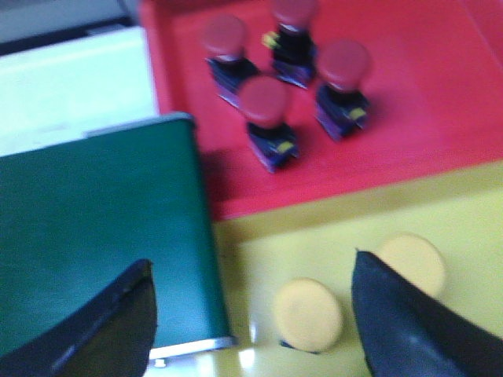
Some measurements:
Q1. Would moving the gripper 20 inches in its pointing direction leave it still before the red tray seen at (434, 86)?
A1. no

Q2. Gripper-frame vertical error to the red tray seen at (434, 86)?
A2. 1 inch up

Q3. Left or right of the claw is the red tray seen at (434, 86)?
A3. right

